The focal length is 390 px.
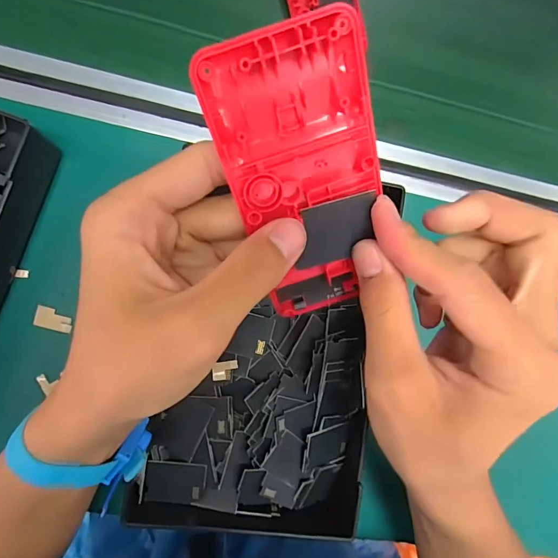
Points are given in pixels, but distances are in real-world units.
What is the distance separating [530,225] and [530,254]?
1.2 centimetres

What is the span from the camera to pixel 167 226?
16.2cm

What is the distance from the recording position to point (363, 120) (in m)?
0.151

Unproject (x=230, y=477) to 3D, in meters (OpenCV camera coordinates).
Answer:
(-0.035, 0.141, 0.276)

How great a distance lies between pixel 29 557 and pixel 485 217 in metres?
0.310

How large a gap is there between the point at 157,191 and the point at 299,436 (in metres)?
0.207

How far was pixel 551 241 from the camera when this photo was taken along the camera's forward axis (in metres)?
0.162

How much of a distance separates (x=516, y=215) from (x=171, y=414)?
0.243 metres

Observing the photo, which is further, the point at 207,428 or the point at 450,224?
the point at 207,428

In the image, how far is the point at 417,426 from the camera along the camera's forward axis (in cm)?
16.4

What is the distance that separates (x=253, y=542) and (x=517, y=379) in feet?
1.022

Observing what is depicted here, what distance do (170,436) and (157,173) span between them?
0.199 meters

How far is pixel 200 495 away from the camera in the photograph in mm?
278

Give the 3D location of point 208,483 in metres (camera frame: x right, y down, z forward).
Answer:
(-0.050, 0.145, 0.275)

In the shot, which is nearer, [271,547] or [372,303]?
[372,303]

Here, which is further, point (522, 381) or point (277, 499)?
point (277, 499)

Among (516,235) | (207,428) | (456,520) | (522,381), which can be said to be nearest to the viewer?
(522,381)

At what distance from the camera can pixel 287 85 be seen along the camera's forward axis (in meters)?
0.145

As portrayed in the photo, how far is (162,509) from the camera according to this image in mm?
276

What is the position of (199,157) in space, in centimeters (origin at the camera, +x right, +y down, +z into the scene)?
(-3.2, -4.9, 15.5)

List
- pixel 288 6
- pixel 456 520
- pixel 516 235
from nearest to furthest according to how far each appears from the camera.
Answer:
pixel 516 235
pixel 456 520
pixel 288 6

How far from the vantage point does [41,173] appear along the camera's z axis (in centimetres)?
27.6

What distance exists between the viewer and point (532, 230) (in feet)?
0.535
